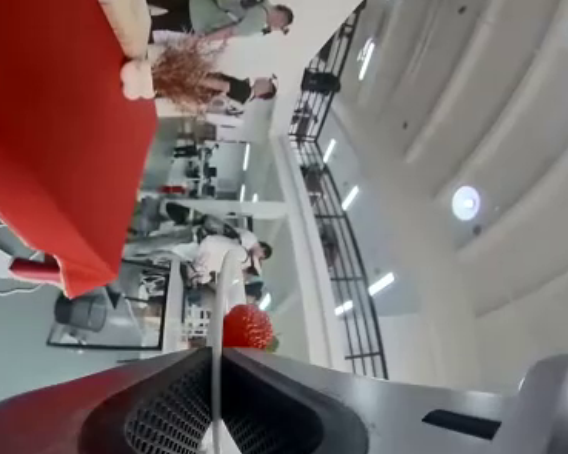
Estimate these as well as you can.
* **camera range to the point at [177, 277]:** 1.5 m.
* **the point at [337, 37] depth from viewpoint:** 4.2 m.
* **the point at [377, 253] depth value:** 4.7 m.
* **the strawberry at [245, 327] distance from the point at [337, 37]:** 5.8 m.
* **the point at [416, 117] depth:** 5.1 m.
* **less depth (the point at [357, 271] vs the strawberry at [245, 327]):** The strawberry at [245, 327].
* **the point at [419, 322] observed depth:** 4.0 m.
